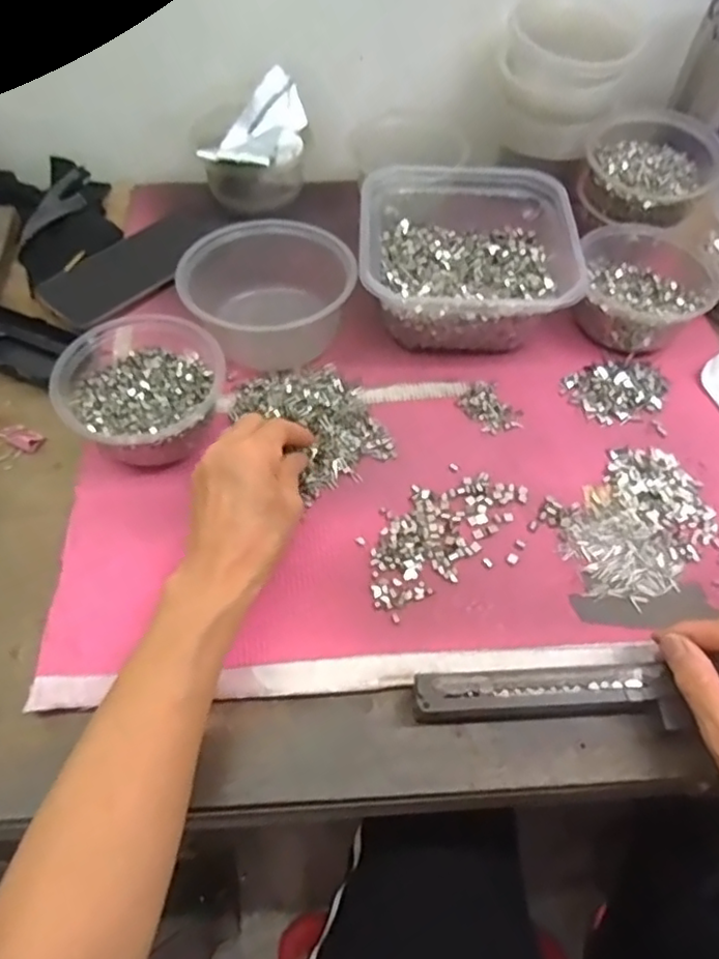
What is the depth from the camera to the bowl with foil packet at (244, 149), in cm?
61.4
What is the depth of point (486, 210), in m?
0.518
